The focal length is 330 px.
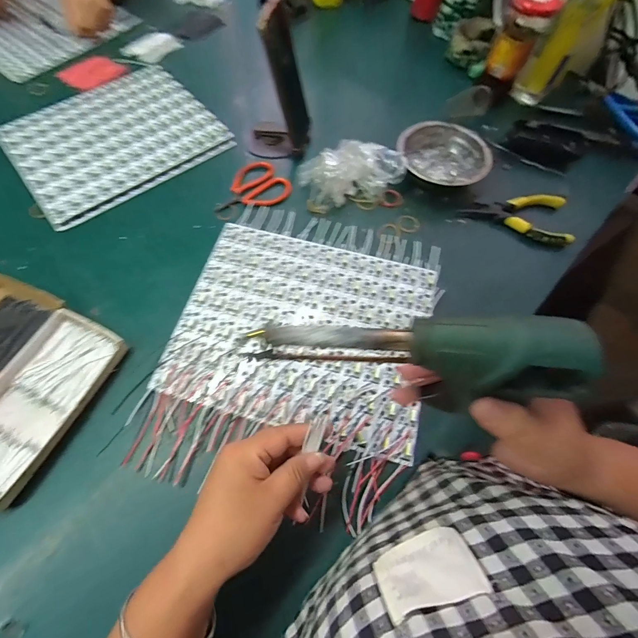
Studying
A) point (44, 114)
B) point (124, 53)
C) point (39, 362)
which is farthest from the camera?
point (124, 53)

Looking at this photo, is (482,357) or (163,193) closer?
(482,357)

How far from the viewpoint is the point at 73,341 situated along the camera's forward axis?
1.164 ft

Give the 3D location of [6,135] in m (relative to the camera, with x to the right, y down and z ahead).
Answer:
(-0.478, -0.280, 0.472)

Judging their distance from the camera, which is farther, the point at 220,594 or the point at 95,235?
the point at 95,235

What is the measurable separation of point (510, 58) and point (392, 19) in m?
0.319

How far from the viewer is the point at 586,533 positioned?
0.640 feet

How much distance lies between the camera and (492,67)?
540mm

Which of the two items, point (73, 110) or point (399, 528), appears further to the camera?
point (73, 110)

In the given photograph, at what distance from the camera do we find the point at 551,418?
205 millimetres

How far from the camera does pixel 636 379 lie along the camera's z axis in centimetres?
83.7

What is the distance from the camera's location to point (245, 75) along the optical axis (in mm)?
705

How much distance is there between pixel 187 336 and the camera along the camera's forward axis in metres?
0.375

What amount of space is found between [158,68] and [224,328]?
51.6cm

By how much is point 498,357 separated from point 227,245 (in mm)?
358

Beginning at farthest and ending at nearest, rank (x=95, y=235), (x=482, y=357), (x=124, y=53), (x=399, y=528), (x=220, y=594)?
(x=124, y=53)
(x=95, y=235)
(x=220, y=594)
(x=399, y=528)
(x=482, y=357)

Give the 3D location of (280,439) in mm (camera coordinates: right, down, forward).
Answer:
(-30, 90, 244)

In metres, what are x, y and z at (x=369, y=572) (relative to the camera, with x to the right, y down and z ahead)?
(0.031, 0.163, 0.213)

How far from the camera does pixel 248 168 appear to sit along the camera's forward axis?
486 millimetres

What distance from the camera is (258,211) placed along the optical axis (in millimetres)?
455

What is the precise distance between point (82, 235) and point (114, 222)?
0.044 meters

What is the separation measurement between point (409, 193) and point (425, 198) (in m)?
0.024

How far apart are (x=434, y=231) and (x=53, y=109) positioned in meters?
0.627
